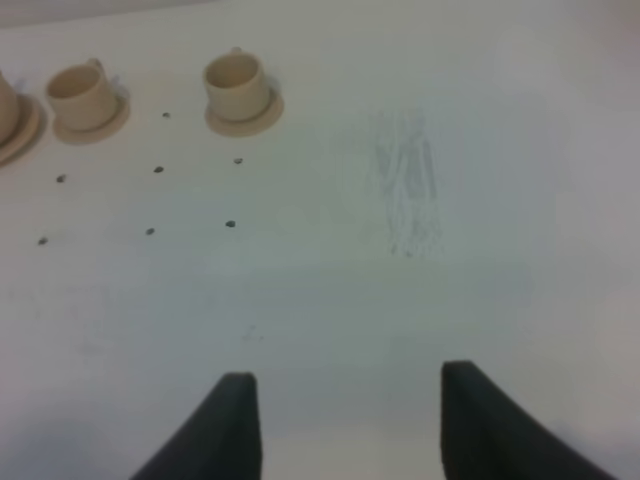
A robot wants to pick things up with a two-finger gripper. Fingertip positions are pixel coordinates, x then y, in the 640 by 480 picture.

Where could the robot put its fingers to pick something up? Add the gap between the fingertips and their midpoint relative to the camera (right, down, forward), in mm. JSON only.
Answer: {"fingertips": [[47, 125], [126, 90]], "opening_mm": 78, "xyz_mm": [-219, -125, 574]}

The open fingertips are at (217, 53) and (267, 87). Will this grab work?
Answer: No

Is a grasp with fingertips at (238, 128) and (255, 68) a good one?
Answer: Yes

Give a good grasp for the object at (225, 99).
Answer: [[199, 107], [279, 85]]

